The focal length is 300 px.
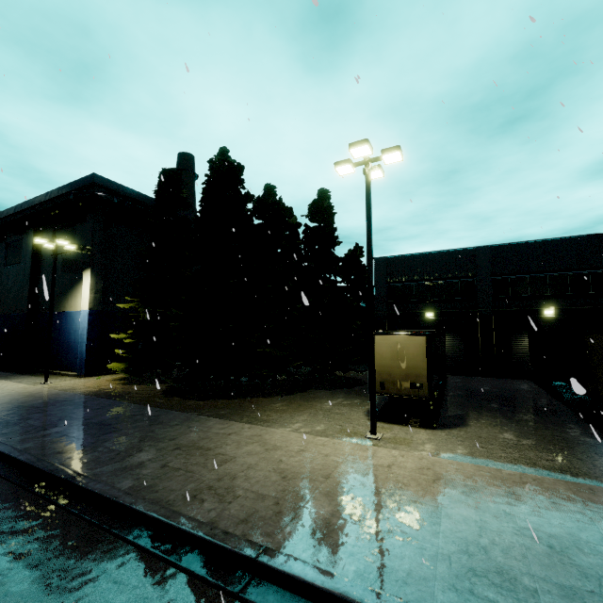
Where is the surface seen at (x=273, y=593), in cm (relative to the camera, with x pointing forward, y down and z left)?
(427, 413, 39)

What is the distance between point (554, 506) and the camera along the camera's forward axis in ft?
19.7

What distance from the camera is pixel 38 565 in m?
4.87

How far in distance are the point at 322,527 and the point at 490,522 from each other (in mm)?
3079

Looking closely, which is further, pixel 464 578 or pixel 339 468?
pixel 339 468

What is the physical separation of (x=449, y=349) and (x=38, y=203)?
38.8 metres

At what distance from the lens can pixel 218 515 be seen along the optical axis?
5730 mm

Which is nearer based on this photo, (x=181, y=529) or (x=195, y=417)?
(x=181, y=529)

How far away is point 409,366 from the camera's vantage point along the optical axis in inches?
453

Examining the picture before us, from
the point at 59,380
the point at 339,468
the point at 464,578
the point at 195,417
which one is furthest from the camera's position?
the point at 59,380

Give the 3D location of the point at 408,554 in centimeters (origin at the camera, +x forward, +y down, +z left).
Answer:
(474, 398, -168)

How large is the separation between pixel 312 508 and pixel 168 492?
10.4ft

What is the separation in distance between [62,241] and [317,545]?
24.7 metres

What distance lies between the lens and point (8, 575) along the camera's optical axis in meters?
4.69

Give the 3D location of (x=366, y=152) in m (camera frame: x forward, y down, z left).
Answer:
(10.48, -5.19, -2.28)

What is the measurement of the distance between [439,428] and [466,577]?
7.52m

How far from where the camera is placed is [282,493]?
6.52 metres

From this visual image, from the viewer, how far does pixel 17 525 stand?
19.3ft

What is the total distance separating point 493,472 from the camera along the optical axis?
7.43m

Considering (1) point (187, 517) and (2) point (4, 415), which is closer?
(1) point (187, 517)

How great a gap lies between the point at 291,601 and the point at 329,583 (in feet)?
1.85

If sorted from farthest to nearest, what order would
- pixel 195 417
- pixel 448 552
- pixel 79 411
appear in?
pixel 79 411, pixel 195 417, pixel 448 552

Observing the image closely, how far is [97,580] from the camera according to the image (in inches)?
180
